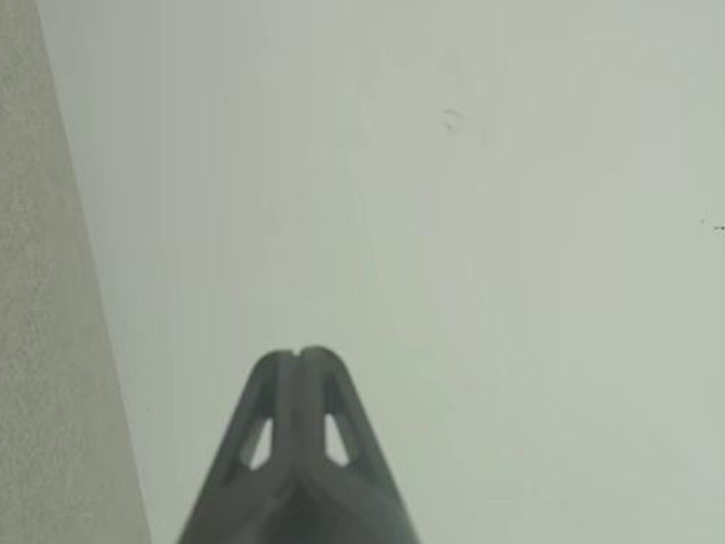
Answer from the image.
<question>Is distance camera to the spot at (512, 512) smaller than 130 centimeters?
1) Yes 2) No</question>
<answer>1) Yes</answer>
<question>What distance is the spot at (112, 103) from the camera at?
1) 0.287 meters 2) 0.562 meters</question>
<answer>2) 0.562 meters</answer>
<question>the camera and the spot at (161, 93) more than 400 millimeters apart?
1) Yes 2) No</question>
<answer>1) Yes</answer>
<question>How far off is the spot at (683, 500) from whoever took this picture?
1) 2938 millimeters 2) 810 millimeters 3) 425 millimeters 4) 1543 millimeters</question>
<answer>2) 810 millimeters</answer>
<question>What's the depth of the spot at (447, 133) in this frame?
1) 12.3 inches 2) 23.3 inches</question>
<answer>2) 23.3 inches</answer>
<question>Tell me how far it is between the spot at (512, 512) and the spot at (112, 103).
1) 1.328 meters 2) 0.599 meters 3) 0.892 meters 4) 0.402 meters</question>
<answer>2) 0.599 meters</answer>
